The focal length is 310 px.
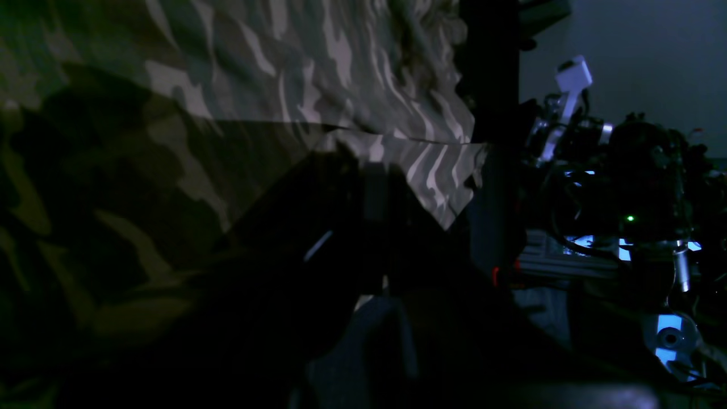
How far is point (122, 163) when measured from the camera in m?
0.128

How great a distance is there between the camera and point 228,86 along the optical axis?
0.513 ft

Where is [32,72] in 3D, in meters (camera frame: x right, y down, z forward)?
(-0.118, -0.047, 0.105)

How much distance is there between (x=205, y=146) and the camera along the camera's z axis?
0.154 meters

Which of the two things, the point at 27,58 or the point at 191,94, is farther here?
the point at 191,94

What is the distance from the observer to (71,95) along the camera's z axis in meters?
0.114

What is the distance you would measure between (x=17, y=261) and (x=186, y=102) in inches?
3.41

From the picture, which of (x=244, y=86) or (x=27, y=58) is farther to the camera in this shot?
(x=244, y=86)

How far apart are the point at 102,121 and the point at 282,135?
8.2cm

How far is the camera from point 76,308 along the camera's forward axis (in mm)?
115

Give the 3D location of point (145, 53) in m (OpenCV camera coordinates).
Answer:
(-0.095, -0.066, 0.130)

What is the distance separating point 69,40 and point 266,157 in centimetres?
8.9

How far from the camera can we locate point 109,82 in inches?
4.80

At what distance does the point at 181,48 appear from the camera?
0.451ft

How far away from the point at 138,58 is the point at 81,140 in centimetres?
4.0

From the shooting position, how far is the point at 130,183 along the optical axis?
0.130 metres
